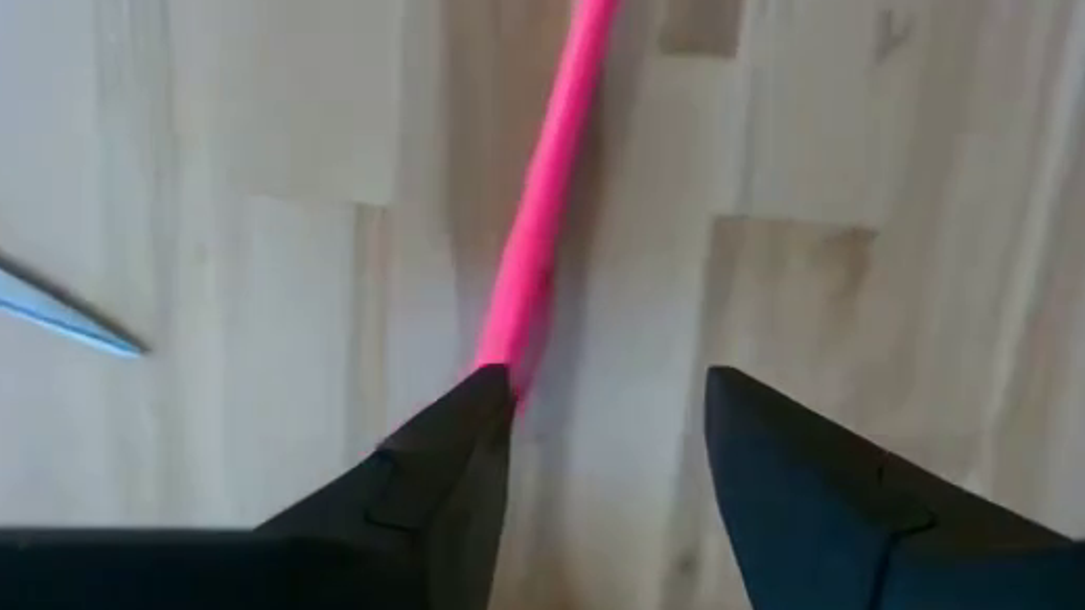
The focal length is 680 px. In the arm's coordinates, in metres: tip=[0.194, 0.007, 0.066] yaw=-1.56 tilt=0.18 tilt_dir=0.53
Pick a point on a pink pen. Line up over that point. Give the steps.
Pink pen: at (515, 318)
Spot straight below the gripper: (624, 294)
Offset right in the image ≈ -0.029 m
Offset up in the image ≈ -0.006 m
Image right, in the arm's axes = (cos(yaw), sin(yaw)) = (cos(-1.56), sin(-1.56)) = (0.011, -1.000)
Image up, in the arm's axes = (-sin(yaw), cos(yaw)) = (1.000, 0.011)
Move = offset right * image right + offset up * image up = -0.029 * (0.011, -1.000) + (-0.006) * (1.000, 0.011) = (-0.006, 0.029) m
Goal = tip + move = (0.194, 0.007) + (-0.006, 0.029) = (0.188, 0.036) m
Length of the move = sqrt((-0.006)^2 + 0.029^2) = 0.030 m
Lined up to begin with (within 0.02 m)? 0.030 >= 0.02, so no
